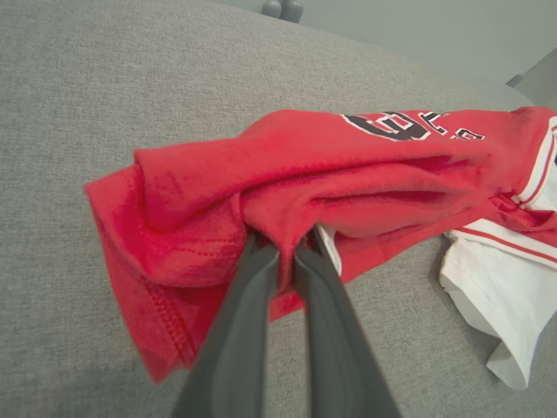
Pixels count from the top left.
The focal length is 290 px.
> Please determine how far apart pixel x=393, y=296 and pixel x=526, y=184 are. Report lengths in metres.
about 0.143 m
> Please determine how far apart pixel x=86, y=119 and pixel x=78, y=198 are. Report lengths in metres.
about 0.049 m
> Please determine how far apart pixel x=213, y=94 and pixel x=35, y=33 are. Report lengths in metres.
about 0.115 m
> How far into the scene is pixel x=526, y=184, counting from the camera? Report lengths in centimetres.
about 21.0 cm
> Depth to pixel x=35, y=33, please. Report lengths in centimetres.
about 16.4 cm
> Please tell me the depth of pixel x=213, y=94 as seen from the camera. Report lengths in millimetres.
about 190 mm
